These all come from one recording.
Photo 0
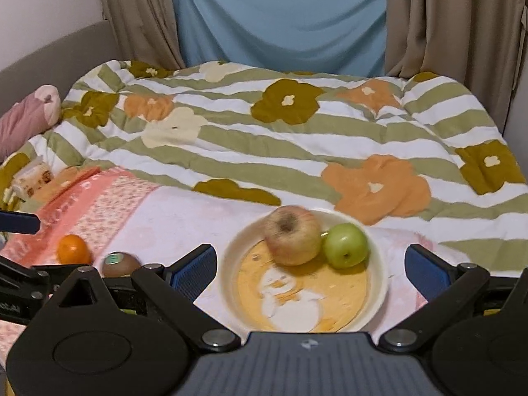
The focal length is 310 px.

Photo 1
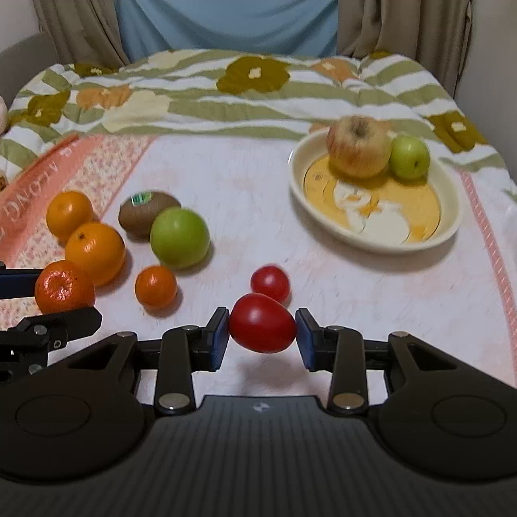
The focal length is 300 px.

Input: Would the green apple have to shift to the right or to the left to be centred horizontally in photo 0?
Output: left
